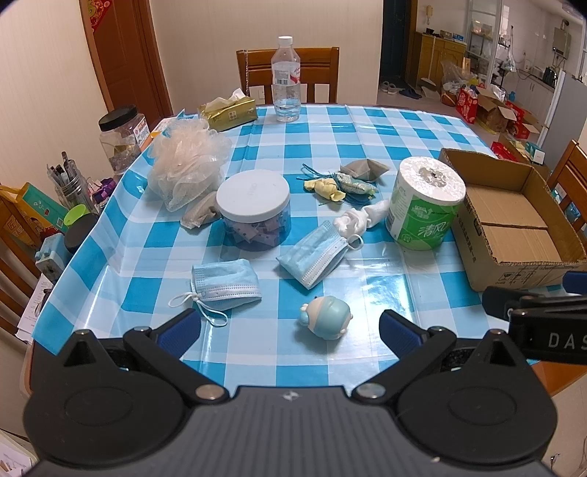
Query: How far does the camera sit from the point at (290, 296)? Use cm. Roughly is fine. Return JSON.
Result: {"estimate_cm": 34}
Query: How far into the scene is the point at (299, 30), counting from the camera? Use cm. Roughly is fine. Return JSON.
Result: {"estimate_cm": 160}
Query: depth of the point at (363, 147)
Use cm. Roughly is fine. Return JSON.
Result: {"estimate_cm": 56}
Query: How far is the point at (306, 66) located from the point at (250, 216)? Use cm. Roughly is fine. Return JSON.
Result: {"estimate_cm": 89}
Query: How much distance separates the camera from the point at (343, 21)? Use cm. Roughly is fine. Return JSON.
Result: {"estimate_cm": 153}
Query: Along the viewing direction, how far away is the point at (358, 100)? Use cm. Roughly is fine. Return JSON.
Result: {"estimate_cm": 209}
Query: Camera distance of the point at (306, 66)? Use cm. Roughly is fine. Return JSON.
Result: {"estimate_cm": 90}
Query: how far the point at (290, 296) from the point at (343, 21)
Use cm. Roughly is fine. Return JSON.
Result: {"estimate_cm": 218}
